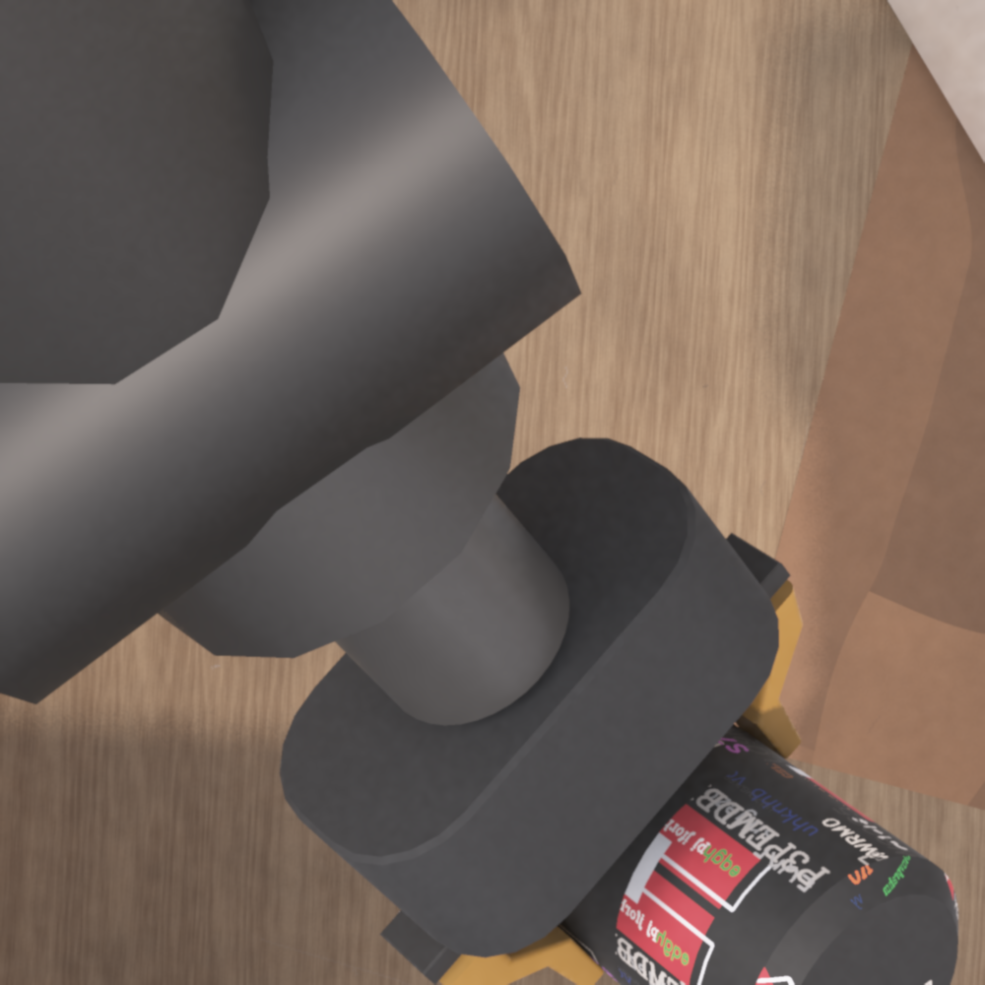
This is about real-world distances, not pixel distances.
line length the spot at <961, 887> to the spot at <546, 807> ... 14.0 inches
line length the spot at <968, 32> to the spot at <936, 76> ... 2.6 inches
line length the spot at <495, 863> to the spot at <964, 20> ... 13.9 inches
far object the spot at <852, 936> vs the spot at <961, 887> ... The spot at <961, 887>
